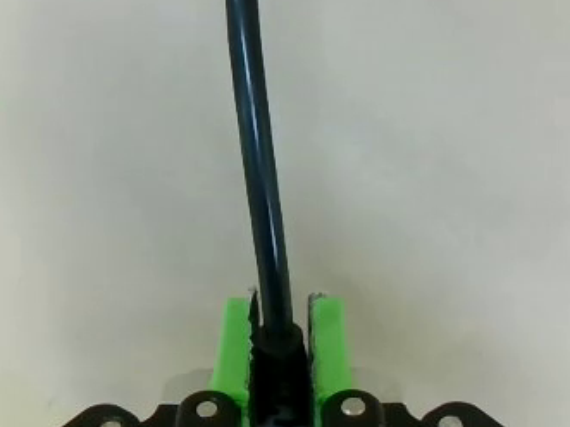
- Range to the spot at x=30, y=173? (in metres)
- About 0.212 m
- What distance is there between the spot at x=30, y=173 and the spot at x=503, y=253? (in metres)
- About 0.169 m
- what is distance of the spot at x=45, y=341 to the camera
(in metres)
- About 0.218 m
